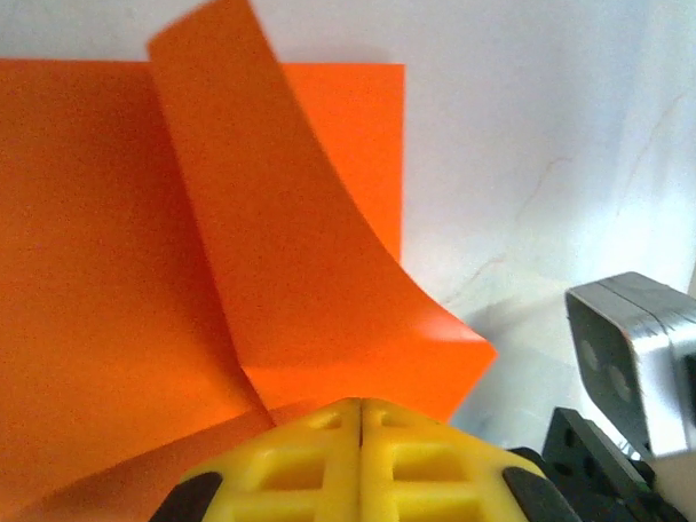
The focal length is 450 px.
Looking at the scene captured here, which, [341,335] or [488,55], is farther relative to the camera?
[488,55]

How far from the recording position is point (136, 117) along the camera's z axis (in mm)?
73

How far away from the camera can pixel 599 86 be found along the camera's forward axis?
7.74 inches

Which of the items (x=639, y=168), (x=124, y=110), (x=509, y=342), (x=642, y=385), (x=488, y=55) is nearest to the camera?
(x=124, y=110)

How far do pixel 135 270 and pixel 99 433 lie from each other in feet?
0.101

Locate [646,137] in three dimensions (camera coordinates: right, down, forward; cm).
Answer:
(17.7, -7.3, 26.1)

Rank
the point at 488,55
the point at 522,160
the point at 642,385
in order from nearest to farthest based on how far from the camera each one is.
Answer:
the point at 642,385
the point at 488,55
the point at 522,160

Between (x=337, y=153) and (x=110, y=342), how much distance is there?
2.38 inches

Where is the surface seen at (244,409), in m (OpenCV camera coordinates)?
(-0.024, 0.034, 0.104)

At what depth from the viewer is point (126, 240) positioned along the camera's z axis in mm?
77

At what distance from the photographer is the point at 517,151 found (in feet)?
0.529

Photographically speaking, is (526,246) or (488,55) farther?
(526,246)

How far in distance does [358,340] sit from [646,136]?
25.8 centimetres

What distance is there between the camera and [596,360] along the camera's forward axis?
0.139 metres

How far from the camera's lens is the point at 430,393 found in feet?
0.372

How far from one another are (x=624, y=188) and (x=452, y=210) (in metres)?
0.172

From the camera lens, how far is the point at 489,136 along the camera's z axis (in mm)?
146

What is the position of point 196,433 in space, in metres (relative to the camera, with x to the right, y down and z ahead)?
(-0.032, 0.037, 0.096)

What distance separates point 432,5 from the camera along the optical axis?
0.113 meters

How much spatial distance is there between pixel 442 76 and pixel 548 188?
0.088m

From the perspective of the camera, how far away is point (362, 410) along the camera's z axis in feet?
0.276

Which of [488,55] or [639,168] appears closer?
[488,55]
